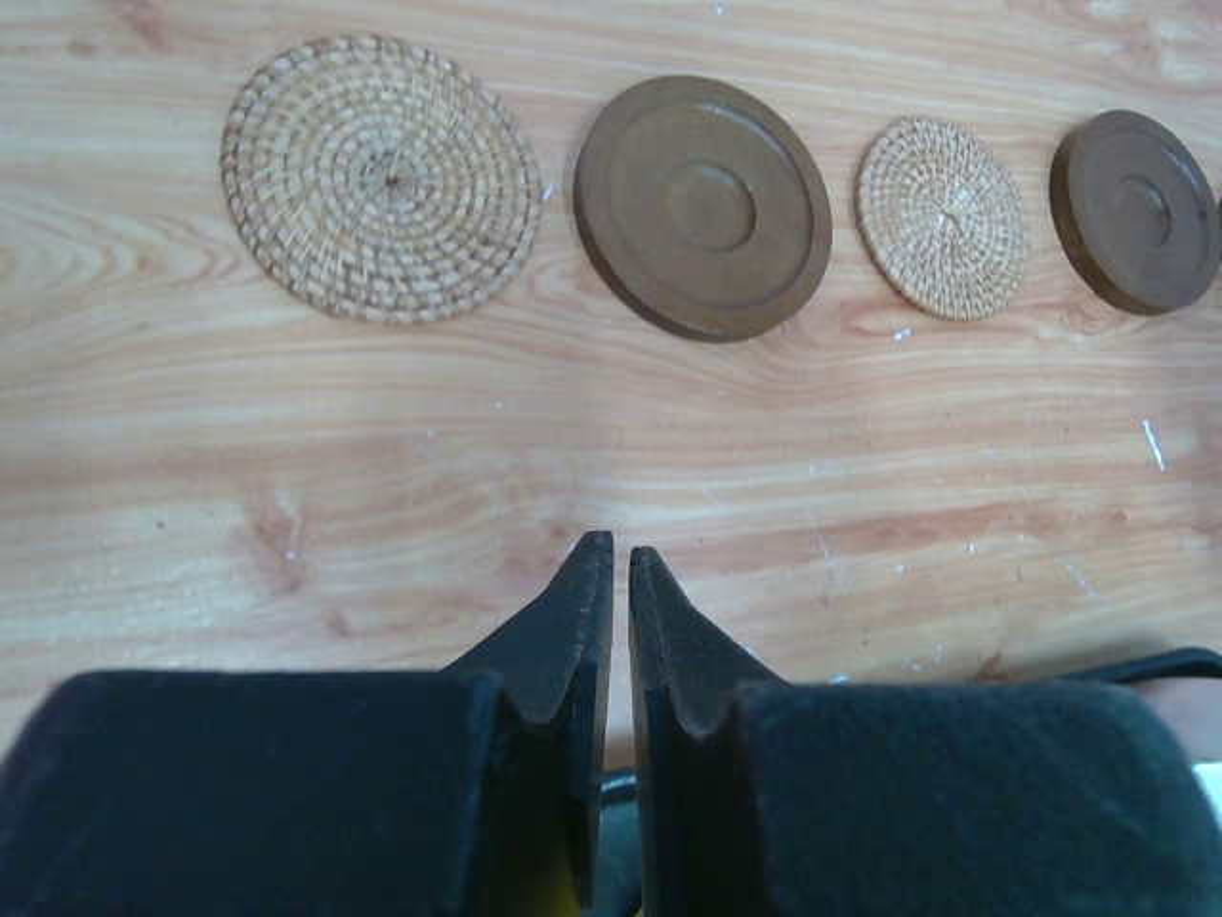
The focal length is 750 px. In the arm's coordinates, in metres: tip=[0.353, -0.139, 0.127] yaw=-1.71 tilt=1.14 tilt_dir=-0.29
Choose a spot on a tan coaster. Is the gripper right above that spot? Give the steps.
Tan coaster: pixel (379, 176)
Going straight down, the gripper lands at: (515, 592)
Gap right in the image ≈ -0.060 m
Gap up in the image ≈ 0.139 m
Image right, in the arm's axes = (cos(yaw), sin(yaw)) = (cos(-1.71), sin(-1.71)) = (-0.139, -0.990)
Image up, in the arm's axes = (-sin(yaw), cos(yaw)) = (0.990, -0.139)
Move = gap right × image right + gap up × image up = -0.060 × (-0.139, -0.990) + 0.139 × (0.990, -0.139) = (0.146, 0.040) m
Target = tip + move = (0.353, -0.139) + (0.146, 0.040) = (0.499, -0.099) m
Length of the move = √(0.146² + 0.040²) = 0.151 m
Lined up (within 0.02 m)? 0.151 ≥ 0.02, so no
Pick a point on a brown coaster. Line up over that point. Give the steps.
Brown coaster: pixel (701, 195)
Going straight down, the gripper lands at: (515, 592)
Gap right in the image ≈ 0.063 m
Gap up in the image ≈ 0.159 m
Image right, in the arm's axes = (cos(yaw), sin(yaw)) = (cos(-1.71), sin(-1.71)) = (-0.139, -0.990)
Image up, in the arm's axes = (-sin(yaw), cos(yaw)) = (0.990, -0.139)
Move = gap right × image right + gap up × image up = 0.063 × (-0.139, -0.990) + 0.159 × (0.990, -0.139) = (0.149, -0.084) m
Target = tip + move = (0.353, -0.139) + (0.149, -0.084) = (0.502, -0.223) m
Length of the move = √(0.149² + (-0.084)²) = 0.171 m
Lined up already (within 0.02 m)? 0.171 ≥ 0.02, so no
